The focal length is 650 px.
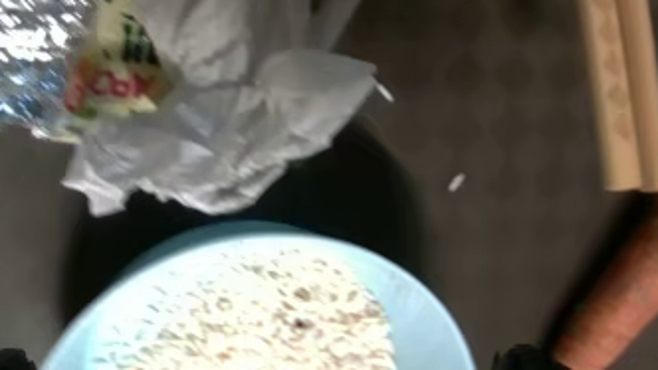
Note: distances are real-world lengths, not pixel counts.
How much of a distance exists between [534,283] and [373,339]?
65 millimetres

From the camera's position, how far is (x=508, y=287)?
23.0 cm

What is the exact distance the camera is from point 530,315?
0.236 metres

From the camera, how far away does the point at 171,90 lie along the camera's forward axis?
171 millimetres

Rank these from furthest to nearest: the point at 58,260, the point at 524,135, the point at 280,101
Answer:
1. the point at 524,135
2. the point at 58,260
3. the point at 280,101

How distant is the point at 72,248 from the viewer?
18.5cm

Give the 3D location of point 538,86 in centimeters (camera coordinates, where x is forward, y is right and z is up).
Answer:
(21.4, 6.7, 3.2)

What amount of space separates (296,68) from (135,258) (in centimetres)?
8.3

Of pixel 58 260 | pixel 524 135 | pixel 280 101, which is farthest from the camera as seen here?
pixel 524 135

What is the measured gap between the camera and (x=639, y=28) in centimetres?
14.5

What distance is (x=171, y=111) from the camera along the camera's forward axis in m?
0.152

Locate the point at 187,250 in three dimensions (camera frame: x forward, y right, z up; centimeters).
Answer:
(17.2, -3.9, -1.8)

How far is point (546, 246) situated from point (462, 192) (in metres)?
0.038

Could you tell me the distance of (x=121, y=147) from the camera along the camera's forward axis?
0.144 metres

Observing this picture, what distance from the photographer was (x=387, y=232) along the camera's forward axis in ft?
0.696

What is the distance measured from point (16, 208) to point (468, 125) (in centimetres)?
14.0

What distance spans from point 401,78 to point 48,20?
10.4cm

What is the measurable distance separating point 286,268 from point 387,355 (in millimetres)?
43

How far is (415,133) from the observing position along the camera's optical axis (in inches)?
8.12

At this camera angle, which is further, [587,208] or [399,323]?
[587,208]

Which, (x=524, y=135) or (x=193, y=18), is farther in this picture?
(x=524, y=135)

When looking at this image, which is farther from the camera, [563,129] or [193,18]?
[563,129]

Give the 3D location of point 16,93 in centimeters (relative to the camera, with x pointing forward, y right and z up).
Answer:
(15.9, -8.2, 2.4)
